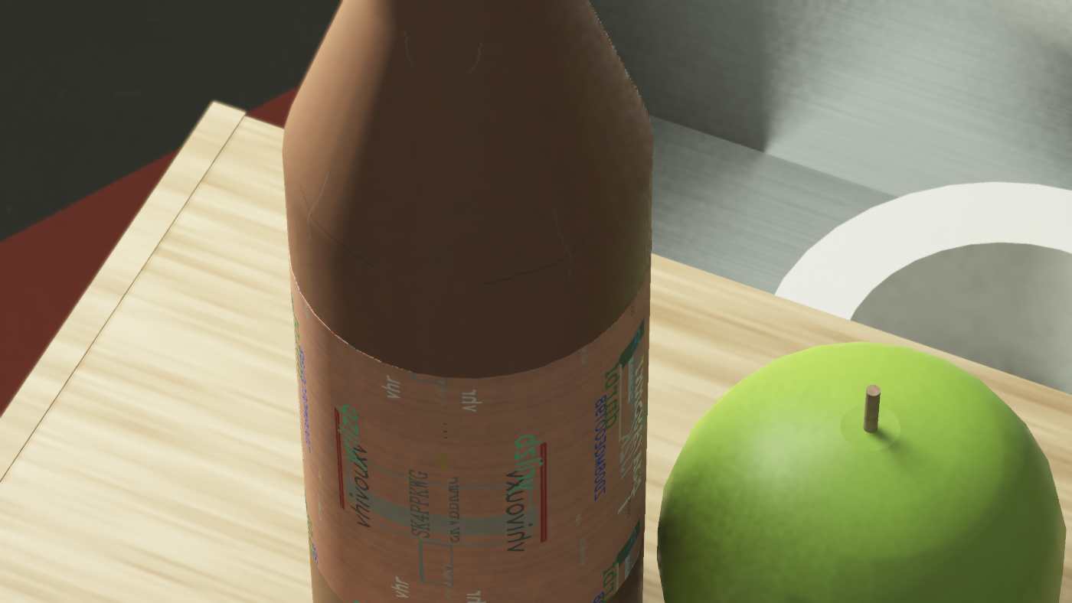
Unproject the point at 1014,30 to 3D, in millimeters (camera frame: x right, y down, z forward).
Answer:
(107, -61, 1041)

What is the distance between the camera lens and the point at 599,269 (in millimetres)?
739

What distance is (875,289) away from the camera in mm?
1018

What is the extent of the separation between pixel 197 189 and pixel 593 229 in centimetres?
20.9

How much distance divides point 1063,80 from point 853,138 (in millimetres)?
64

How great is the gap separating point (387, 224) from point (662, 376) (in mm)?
177

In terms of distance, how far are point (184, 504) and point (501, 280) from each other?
16.4cm

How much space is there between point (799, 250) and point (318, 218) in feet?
1.198

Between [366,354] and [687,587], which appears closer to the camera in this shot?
[366,354]

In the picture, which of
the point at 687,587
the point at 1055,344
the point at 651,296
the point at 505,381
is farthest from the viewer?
the point at 1055,344

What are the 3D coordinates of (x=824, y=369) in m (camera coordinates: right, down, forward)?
(0.051, 0.012, 0.813)

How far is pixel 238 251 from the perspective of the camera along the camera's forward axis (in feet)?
3.006

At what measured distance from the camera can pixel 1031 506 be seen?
80.5 centimetres

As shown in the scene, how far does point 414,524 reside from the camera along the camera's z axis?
77.9cm

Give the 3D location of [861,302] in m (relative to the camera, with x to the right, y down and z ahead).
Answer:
(0.071, 0.000, 1.015)

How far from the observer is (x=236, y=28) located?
2896 millimetres

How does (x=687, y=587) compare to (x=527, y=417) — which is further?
(x=687, y=587)

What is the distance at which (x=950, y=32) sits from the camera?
41.34 inches

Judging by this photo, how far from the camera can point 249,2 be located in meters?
2.910

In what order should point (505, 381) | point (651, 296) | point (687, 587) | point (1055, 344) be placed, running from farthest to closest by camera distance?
point (1055, 344) > point (651, 296) > point (687, 587) > point (505, 381)

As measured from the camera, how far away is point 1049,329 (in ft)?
3.430

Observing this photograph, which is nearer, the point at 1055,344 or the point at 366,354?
the point at 366,354
